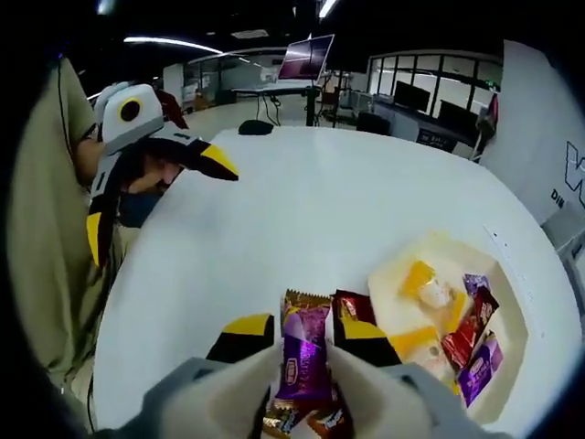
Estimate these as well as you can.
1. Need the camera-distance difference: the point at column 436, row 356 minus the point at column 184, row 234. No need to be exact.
Approximately -11 cm.
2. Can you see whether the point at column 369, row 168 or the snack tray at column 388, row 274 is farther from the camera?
The point at column 369, row 168.
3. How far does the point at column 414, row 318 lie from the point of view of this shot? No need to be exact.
Approximately 13 cm.
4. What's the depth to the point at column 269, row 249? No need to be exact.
Approximately 19 cm.
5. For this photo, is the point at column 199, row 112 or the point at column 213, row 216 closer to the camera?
The point at column 213, row 216.
